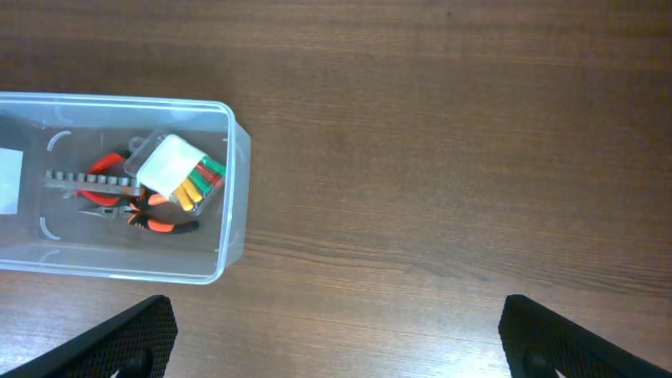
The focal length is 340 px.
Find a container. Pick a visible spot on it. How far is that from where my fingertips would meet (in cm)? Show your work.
Where the fingertips would meet: pixel (332, 313), depth ≈ 9.5 cm
Container: pixel (61, 129), depth ≈ 46.2 cm
Ahead = object depth - fingertip depth = 46.2 - 9.5 = 36.7 cm
Right of the fingertips ≈ -37.2 cm
Down from the fingertips ≈ -11.5 cm
Distance = √(ahead² + right² + down²) = √(36.7² + (-37.2)² + (-11.5)²) = 53.5 cm
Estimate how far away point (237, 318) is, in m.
0.432
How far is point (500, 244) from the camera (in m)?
0.417
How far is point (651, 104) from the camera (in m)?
0.417
